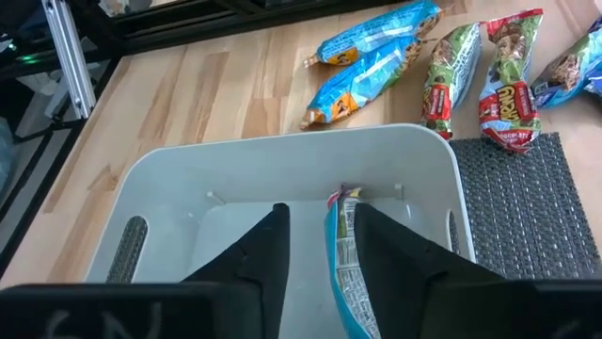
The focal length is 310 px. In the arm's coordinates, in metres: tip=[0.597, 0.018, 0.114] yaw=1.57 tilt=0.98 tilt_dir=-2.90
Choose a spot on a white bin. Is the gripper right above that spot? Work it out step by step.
White bin: pixel (281, 154)
Where the gripper would land: (373, 286)
Gap right in the image ≈ -0.038 m
Gap up in the image ≈ 0.065 m
Image right, in the arm's axes = (cos(yaw), sin(yaw)) = (cos(1.57), sin(1.57)) = (0.001, 1.000)
Image up, in the arm's axes = (-sin(yaw), cos(yaw)) = (-1.000, 0.001)
Move = gap right × image right + gap up × image up = -0.038 × (0.001, 1.000) + 0.065 × (-1.000, 0.001) = (-0.065, -0.038) m
Target = tip + move = (0.597, 0.018) + (-0.065, -0.038) = (0.532, -0.020) m
Distance to move = √((-0.065)² + (-0.038)²) = 0.075 m
Lined up (within 0.02 m)? 0.075 ≥ 0.02, so no
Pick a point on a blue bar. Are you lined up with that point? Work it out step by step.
Blue bar: pixel (343, 268)
Where the gripper would land: (373, 286)
Gap right in the image ≈ -0.014 m
Gap up in the image ≈ 0.005 m
Image right, in the arm's axes = (cos(yaw), sin(yaw)) = (cos(1.57), sin(1.57)) = (0.001, 1.000)
Image up, in the arm's axes = (-sin(yaw), cos(yaw)) = (-1.000, 0.001)
Move = gap right × image right + gap up × image up = -0.014 × (0.001, 1.000) + 0.005 × (-1.000, 0.001) = (-0.005, -0.014) m
Target = tip + move = (0.597, 0.018) + (-0.005, -0.014) = (0.592, 0.004) m
Distance to move = √((-0.005)² + (-0.014)²) = 0.015 m
Lined up (within 0.02 m)? 0.015 < 0.02, so yes
